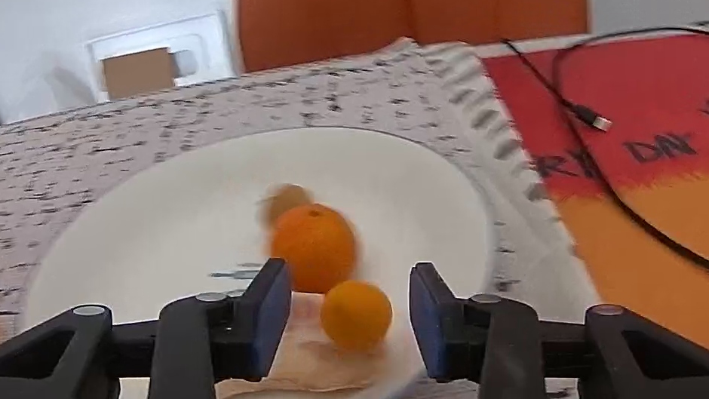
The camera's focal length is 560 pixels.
To get the small orange fruit located at (358, 312) over to the white plate located at (182, 231), would it have to go right or left in the image?
=> Left
Does the small orange fruit located at (358, 312) measure wider than 10 mm?
=> Yes
If the white plate located at (182, 231) is the reference, is the small orange fruit located at (358, 312) farther from the camera or closer?
=> Closer
